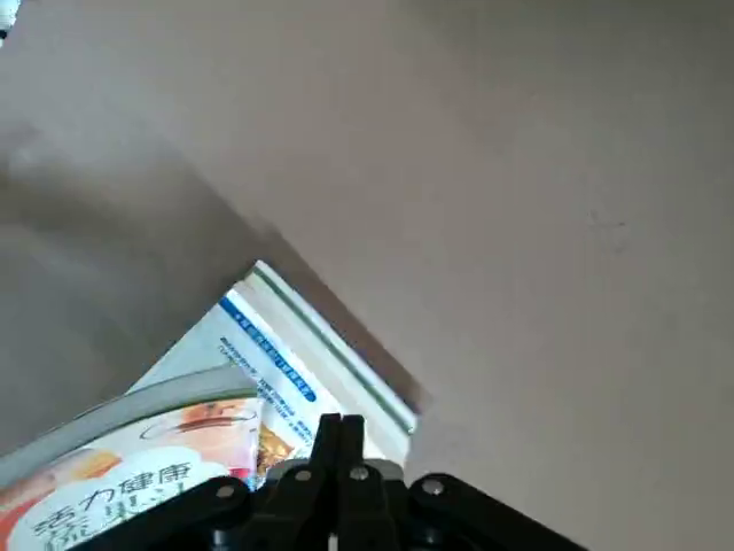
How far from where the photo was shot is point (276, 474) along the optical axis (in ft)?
0.377

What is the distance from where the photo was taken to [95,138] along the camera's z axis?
33.0 centimetres

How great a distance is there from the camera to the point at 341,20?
27.3 cm

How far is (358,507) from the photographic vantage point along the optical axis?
9.2 cm

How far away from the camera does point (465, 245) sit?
29.6 cm

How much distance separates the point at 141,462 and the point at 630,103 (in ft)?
1.110

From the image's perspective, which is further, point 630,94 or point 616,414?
point 616,414

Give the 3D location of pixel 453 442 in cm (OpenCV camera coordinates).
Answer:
(6.5, 12.6, 33.9)

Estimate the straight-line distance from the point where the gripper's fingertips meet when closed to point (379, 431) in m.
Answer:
0.156

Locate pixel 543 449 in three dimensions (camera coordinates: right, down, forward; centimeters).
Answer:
(12.9, 12.7, 32.6)

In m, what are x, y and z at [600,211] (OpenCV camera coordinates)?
(0.144, -0.041, 0.273)

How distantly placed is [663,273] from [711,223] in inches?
1.51

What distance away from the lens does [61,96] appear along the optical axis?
1.070 feet

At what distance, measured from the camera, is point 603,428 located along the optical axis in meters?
0.312

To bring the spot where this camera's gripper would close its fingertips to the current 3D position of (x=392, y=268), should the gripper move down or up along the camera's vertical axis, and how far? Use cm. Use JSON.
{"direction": "up", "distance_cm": 6.1}

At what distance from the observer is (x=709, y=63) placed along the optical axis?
24.2cm

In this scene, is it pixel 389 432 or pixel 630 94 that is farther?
pixel 389 432

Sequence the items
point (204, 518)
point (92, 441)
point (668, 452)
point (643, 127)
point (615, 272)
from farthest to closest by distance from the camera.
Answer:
point (668, 452) > point (615, 272) > point (643, 127) > point (92, 441) > point (204, 518)

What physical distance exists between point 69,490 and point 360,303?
0.198 m

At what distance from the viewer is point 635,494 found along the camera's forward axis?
321 millimetres

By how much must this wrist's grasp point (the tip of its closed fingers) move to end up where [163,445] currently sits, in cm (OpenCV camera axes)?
(-10.4, 3.8, 8.6)

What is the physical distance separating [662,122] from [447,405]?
229 mm

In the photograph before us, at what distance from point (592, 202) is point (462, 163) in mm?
83

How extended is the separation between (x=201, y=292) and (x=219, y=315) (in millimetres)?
65

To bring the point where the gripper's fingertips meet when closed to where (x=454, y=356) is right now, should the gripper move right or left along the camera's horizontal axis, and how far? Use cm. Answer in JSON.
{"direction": "right", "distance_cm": 7.0}

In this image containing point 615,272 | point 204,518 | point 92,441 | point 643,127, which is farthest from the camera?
point 615,272

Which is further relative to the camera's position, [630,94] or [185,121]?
[185,121]
